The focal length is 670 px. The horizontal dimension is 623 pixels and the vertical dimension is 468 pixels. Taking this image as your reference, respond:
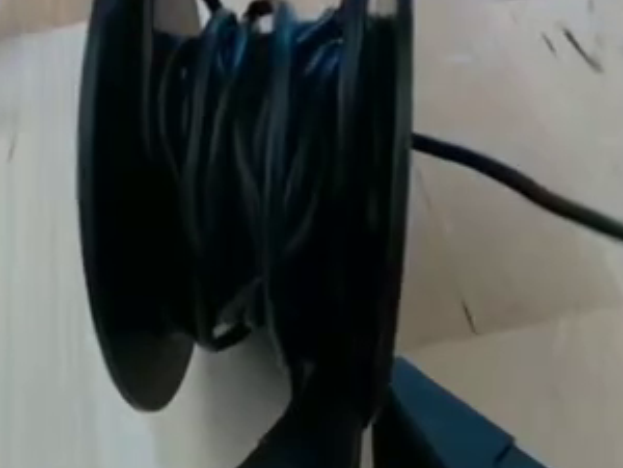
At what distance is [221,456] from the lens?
0.370 feet

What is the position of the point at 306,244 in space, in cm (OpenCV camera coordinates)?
(-0.1, 0.1, 8.5)

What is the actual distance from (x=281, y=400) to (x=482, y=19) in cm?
10.3

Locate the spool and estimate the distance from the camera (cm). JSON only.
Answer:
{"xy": [244, 161], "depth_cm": 8.7}

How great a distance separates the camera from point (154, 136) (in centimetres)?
8.7

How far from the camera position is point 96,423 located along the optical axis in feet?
0.39

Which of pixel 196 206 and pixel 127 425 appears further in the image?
pixel 127 425

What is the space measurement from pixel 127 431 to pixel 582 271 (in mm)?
88

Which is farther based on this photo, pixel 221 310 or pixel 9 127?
pixel 9 127

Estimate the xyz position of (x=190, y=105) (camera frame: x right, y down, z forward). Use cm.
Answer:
(-1.6, -1.7, 8.9)

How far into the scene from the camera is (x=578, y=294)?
12.4 cm

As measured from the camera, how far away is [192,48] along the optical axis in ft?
0.31

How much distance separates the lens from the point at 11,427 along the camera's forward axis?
0.12 metres

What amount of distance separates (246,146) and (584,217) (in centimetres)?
7.7

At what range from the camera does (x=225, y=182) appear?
0.285 feet

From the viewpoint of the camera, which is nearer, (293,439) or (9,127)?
(293,439)

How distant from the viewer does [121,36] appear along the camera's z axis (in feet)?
0.28
